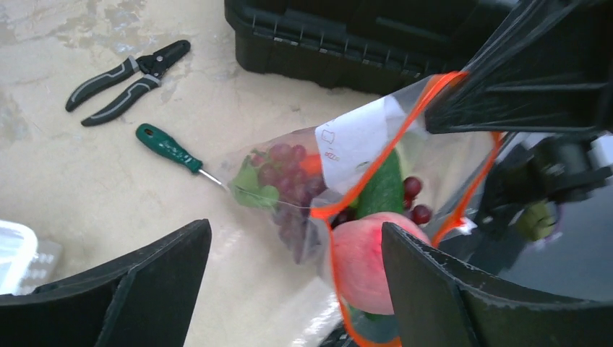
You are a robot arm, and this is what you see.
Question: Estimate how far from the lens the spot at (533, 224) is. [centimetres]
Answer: Somewhere near 49.5 cm.

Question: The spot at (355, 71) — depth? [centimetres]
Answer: The depth is 43.2 cm.

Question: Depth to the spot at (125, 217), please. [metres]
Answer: Estimated at 0.357 m.

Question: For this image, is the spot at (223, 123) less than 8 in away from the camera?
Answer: No.

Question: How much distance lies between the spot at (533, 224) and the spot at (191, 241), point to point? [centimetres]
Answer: It's about 55.2 cm.

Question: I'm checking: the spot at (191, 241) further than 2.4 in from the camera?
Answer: Yes.

